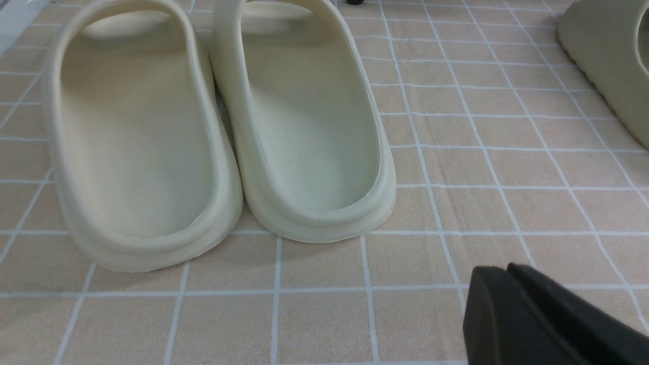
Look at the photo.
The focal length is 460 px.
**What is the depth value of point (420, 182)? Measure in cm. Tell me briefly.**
The camera is 30.4 cm from point (420, 182).

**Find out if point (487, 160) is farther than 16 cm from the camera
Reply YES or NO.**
YES

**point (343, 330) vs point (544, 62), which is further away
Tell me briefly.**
It would be point (544, 62).

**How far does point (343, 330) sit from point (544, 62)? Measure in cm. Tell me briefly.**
They're about 33.5 cm apart.

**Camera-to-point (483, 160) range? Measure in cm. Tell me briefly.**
Around 32.3 cm.

